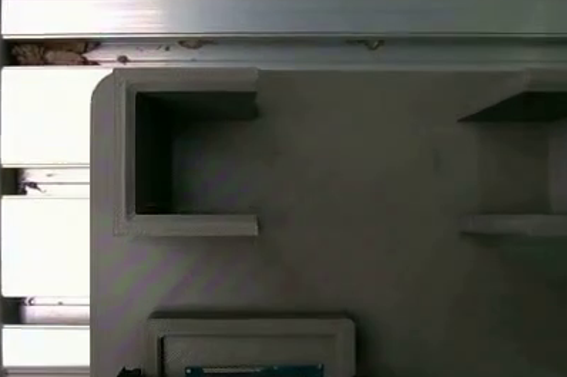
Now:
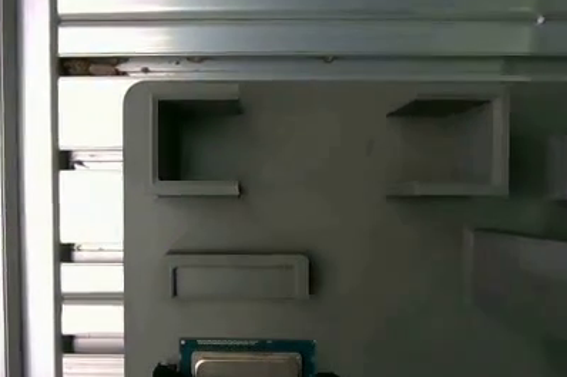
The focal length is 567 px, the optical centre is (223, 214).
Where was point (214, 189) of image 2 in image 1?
[222, 227]
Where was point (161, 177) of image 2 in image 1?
[143, 204]
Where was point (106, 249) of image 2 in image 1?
[67, 303]
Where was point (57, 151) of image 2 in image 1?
out of view
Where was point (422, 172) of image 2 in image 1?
[511, 200]
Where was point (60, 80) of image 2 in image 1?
[4, 70]
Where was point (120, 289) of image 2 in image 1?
[85, 362]
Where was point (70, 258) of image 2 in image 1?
[18, 316]
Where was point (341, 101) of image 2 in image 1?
[396, 100]
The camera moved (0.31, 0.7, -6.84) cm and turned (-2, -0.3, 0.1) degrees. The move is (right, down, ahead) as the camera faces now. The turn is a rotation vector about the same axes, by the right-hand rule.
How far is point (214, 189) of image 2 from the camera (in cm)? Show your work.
In image 1: (222, 227)
Lens distortion: small
With the camera's turn undone = (222, 227) rotated by (2, 0.3, -0.1) degrees = (225, 207)
Parallax in y = 207 − 189 = 18 px
Pixels from centre = 207 − 214 = -7 px
Depth = (focal length × move down − pixels from centre × move ahead) / parallax = (567 × 0.7 − (-7) × (-6.84)) / 18 = (396.9 − 47.88) / 18 = 349.02 / 18 = 19.4 cm
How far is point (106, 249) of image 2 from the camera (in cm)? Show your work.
In image 1: (67, 303)
Lens distortion: small
With the camera's turn undone = (67, 303) rotated by (2, 0.3, -0.1) degrees = (71, 283)
Parallax in x = 71 − 106 = -35 px
Pixels from centre = 71 − 223 = -152 px
Depth = (focal length × move right − pixels from centre × move ahead) / parallax = (567 × 0.31 − (-152) × (-6.84)) / (-35) = (175.77 − 1039.68) / (-35) = -863.91 / (-35) = 24.7 cm
